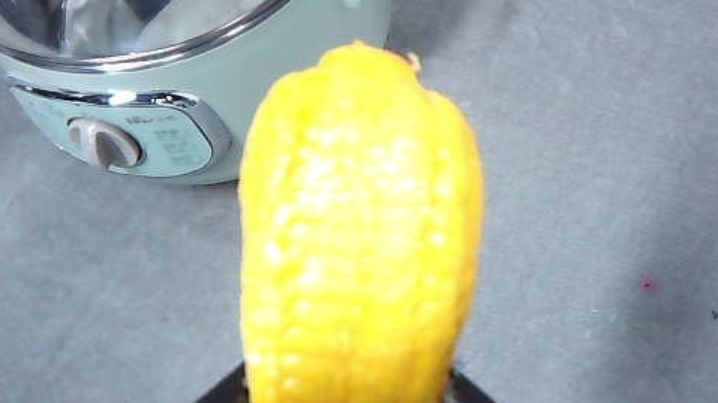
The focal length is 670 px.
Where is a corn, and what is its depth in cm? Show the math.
Location: (360, 271)
Edge pixels: (239, 324), (460, 328)
Size in the image = √((460 - 239)² + (328 - 324)²) = 221 px
Actual size ≈ 3.4 cm
Distance = focal length · actual size / size in the image = 670 · 3.4 / 221 = 10.3 cm
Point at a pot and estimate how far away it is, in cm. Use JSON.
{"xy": [146, 116], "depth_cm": 34.2}
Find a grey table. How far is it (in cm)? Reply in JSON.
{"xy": [609, 191], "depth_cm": 40.4}
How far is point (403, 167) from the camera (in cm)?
9.9
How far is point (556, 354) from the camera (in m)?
0.373
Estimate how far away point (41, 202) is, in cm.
45.9
